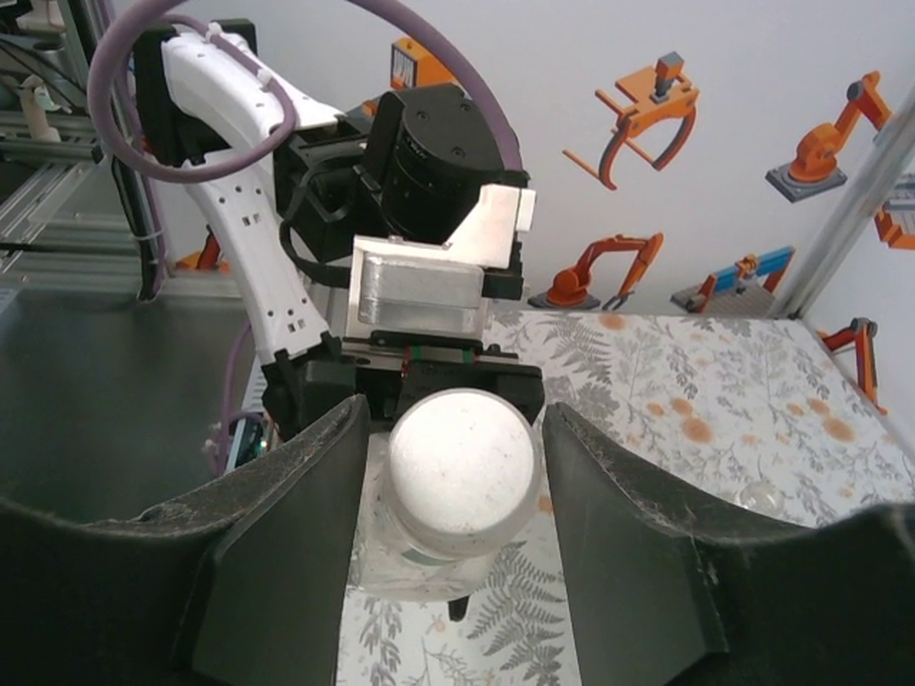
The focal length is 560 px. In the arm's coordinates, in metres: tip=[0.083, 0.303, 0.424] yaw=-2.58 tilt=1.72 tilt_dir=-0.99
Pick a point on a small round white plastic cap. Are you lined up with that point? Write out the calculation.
Small round white plastic cap: pixel (462, 492)
Where the gripper would land if lowered straight down: (453, 413)
Offset right in the image ~ 0.002 m
Offset up in the image ~ -0.023 m
Image right, in the arm's axes = (cos(yaw), sin(yaw)) = (cos(-2.58), sin(-2.58)) = (-0.846, -0.533)
Image up, in the arm's axes = (-sin(yaw), cos(yaw)) = (0.533, -0.846)
Move = offset right * image right + offset up * image up = 0.002 * (-0.846, -0.533) + (-0.023) * (0.533, -0.846) = (-0.014, 0.018) m
New position = tip + move = (0.083, 0.303) + (-0.014, 0.018) = (0.069, 0.321) m
Length of the move = sqrt((-0.014)**2 + 0.018**2) = 0.023 m
Lined up (within 0.02 m)? 0.023 >= 0.02, so no
